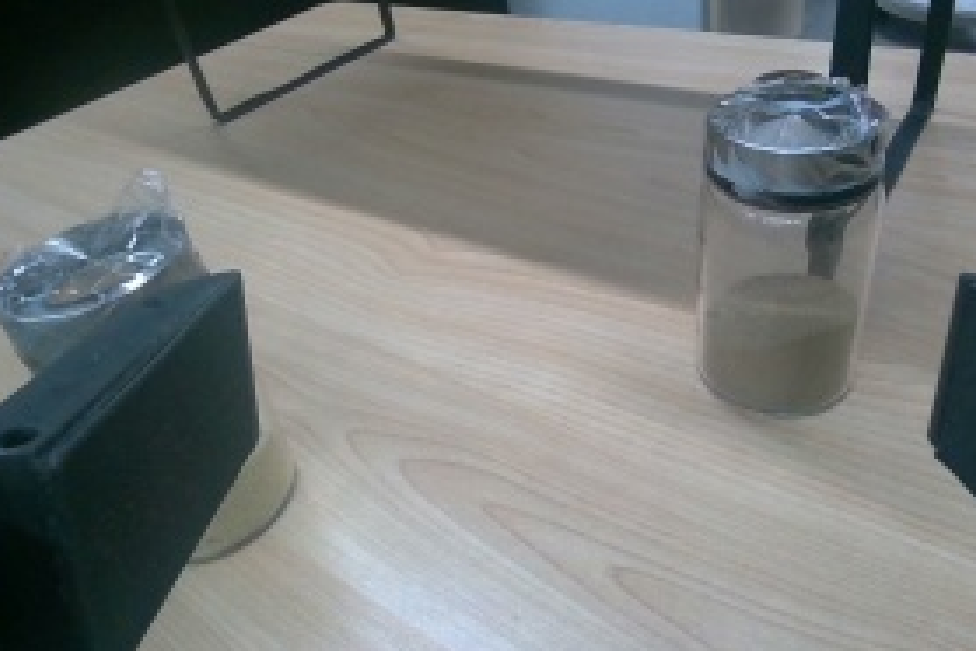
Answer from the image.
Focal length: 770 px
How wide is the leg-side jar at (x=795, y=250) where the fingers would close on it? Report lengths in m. around 0.061 m
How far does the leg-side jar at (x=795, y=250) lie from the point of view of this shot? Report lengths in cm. around 25.9 cm
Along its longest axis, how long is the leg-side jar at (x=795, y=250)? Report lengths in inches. around 5.2 in
